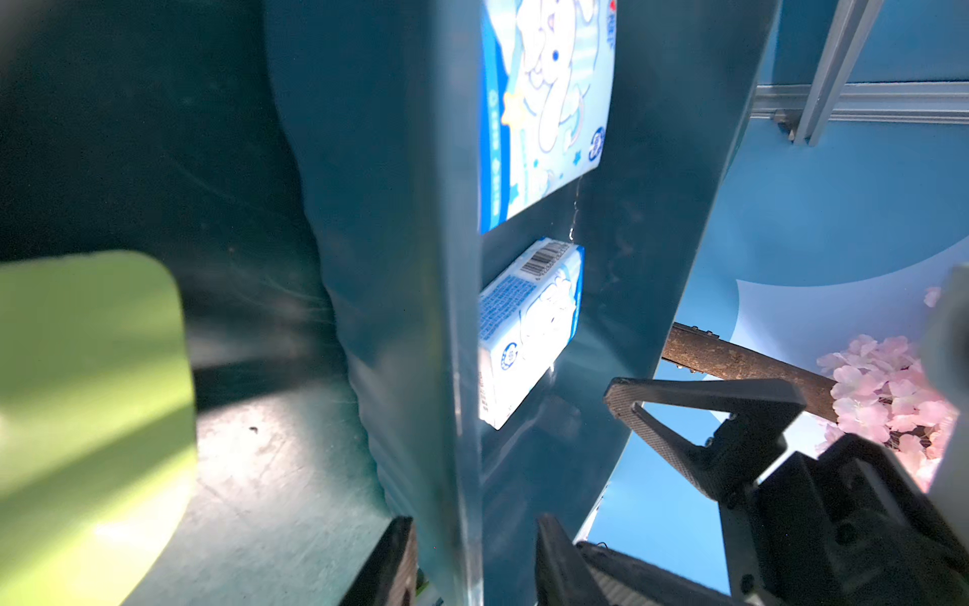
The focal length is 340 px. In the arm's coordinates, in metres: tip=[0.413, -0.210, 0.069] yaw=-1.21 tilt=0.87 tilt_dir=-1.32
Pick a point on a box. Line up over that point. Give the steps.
Box: pixel (530, 301)
Going straight down, the gripper lands at: (361, 412)
Offset right in the picture ~ 0.061 m
Offset up in the picture ~ 0.029 m
Picture right, in the arm's axes = (cos(yaw), sin(yaw)) = (cos(-1.21), sin(-1.21)) = (0.353, -0.936)
Picture up, in the arm's axes = (-sin(yaw), cos(yaw)) = (0.936, 0.353)
Move = offset right * picture right + offset up * picture up = 0.061 * (0.353, -0.936) + 0.029 * (0.936, 0.353) = (0.049, -0.047) m
Goal = tip + move = (0.413, -0.210) + (0.049, -0.047) = (0.462, -0.257) m
Distance to move = sqrt(0.049**2 + (-0.047)**2) = 0.068 m
Lined up before the move (within 0.02 m)? 0.068 >= 0.02, so no
